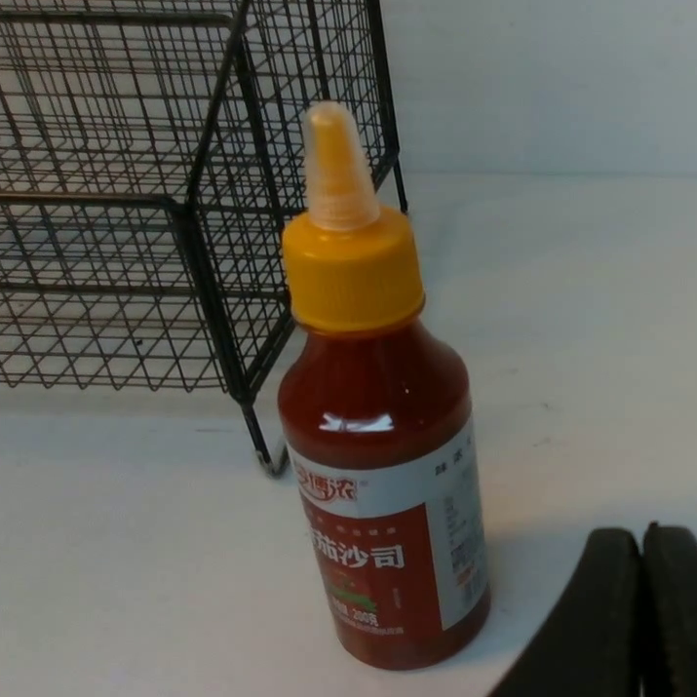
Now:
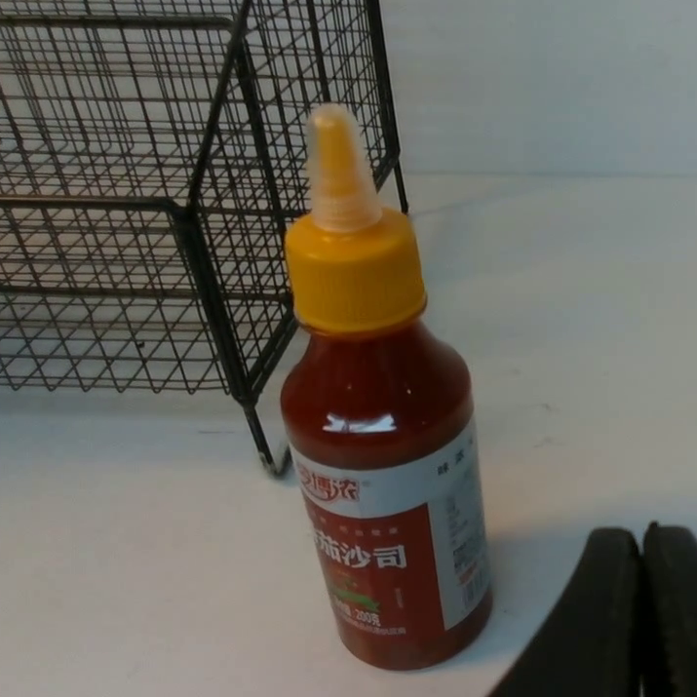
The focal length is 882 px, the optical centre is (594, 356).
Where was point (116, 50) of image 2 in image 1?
[115, 47]
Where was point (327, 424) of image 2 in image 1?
[323, 423]
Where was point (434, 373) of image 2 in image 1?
[432, 372]
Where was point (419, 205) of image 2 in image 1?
[418, 203]
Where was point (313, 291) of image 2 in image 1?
[310, 290]
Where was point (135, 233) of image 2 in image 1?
[134, 230]
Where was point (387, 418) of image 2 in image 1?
[385, 418]
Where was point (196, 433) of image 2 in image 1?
[193, 431]
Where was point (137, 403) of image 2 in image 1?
[135, 400]
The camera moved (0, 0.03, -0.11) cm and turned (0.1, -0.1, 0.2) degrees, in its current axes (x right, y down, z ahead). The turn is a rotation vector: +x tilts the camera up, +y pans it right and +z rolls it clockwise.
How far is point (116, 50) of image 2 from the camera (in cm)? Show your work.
In image 1: (115, 47)
Lens distortion: small
Corrected for the turn = (115, 47) rotated by (-0.1, 0.1, -0.2) degrees = (116, 51)
Disparity in y = 51 - 50 = 1 px, too small to triangulate
Depth: about 55.4 cm
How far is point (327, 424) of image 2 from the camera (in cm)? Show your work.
In image 1: (323, 423)
Lens distortion: small
Corrected for the turn = (323, 423) rotated by (-0.1, 0.1, -0.2) degrees = (325, 425)
Disparity in x = 325 - 327 = -2 px, too small to triangulate
Depth: about 23.1 cm
